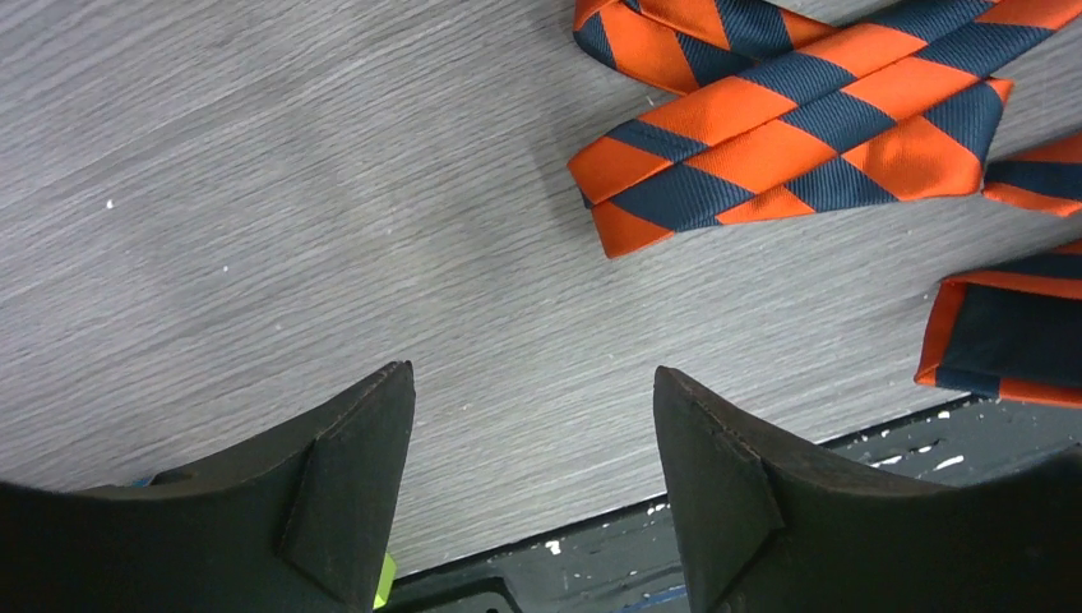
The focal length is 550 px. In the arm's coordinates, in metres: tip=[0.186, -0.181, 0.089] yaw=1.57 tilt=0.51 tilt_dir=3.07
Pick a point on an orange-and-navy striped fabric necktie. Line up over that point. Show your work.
Orange-and-navy striped fabric necktie: at (846, 121)
Spot straight below the gripper: (526, 284)
Gap right in the image ~ 0.104 m
Gap up in the image ~ 0.064 m
Image right, in the arm's axes = (cos(yaw), sin(yaw)) = (cos(1.57), sin(1.57)) = (0.001, 1.000)
Image up, in the arm's axes = (-sin(yaw), cos(yaw)) = (-1.000, 0.001)
Move = gap right * image right + gap up * image up = 0.104 * (0.001, 1.000) + 0.064 * (-1.000, 0.001) = (-0.064, 0.104) m
New position = tip + move = (0.186, -0.181) + (-0.064, 0.104) = (0.122, -0.077) m
Distance to move = sqrt((-0.064)**2 + 0.104**2) = 0.122 m
Lined up before the move (within 0.02 m)? 0.122 >= 0.02, so no
